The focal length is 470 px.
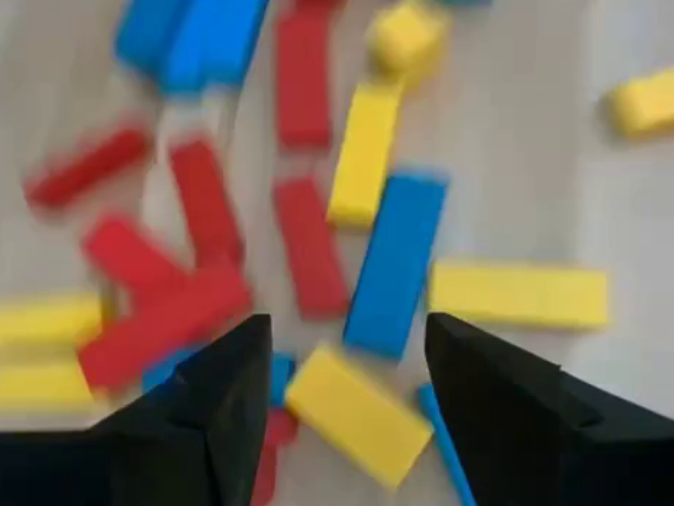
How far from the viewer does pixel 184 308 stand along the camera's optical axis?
0.710 ft

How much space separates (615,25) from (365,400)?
0.771 feet

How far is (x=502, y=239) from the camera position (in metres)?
0.236

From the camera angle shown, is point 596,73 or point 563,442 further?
point 596,73

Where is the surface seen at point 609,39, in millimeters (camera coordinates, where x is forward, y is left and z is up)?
(255, -143, 112)

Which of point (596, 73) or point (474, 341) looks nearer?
point (474, 341)

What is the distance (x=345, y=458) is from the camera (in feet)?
0.717

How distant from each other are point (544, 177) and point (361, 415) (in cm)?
14.8

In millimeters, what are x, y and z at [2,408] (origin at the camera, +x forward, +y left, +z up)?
(230, 174, -80)

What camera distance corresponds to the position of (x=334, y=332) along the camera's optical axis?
0.764 ft

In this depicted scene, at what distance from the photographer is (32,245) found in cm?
26.5

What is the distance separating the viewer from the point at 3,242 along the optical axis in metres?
0.268

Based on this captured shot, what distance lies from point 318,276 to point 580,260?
0.125 m

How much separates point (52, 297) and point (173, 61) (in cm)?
15.3

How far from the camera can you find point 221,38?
267mm

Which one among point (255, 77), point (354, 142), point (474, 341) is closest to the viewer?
point (474, 341)

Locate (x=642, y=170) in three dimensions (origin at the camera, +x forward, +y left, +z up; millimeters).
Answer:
(236, -148, 40)

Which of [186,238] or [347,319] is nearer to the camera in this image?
[347,319]

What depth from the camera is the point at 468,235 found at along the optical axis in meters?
0.238

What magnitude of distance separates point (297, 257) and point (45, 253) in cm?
15.5

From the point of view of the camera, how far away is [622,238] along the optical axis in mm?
230

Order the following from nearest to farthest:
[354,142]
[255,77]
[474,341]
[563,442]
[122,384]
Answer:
[563,442], [474,341], [122,384], [354,142], [255,77]

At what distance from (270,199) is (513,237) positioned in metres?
0.126
